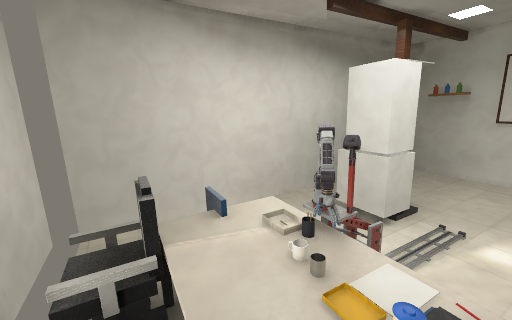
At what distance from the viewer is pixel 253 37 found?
393.5cm

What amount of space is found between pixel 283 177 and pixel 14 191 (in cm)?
375.7

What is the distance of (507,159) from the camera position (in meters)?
4.709

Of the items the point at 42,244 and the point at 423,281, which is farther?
the point at 42,244

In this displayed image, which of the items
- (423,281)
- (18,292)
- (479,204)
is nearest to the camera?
(423,281)

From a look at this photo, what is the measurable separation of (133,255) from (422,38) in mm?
6916

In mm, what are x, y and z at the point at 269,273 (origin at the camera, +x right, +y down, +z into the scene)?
(74, 626, 1313)

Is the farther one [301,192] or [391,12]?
[301,192]

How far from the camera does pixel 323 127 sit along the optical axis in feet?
4.991

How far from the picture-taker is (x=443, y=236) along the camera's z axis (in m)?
2.999

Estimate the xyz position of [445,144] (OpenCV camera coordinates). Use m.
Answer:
(4.447, -0.364, 5.588)

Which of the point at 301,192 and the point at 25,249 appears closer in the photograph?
the point at 25,249

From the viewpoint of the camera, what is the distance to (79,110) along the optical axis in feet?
9.752

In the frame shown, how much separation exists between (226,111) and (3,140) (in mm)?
2598

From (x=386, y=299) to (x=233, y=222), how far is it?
1.149m

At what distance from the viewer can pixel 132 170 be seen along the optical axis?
3.375 meters

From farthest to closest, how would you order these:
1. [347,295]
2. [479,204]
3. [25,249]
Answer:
[479,204] > [25,249] > [347,295]

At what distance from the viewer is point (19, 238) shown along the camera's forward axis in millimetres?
2263

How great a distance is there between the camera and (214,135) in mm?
3881

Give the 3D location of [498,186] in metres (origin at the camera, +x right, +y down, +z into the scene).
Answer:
(4.909, 0.536, 4.820)

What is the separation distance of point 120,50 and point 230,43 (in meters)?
1.572

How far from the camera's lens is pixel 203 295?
117.0 cm

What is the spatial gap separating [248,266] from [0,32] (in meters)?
3.445
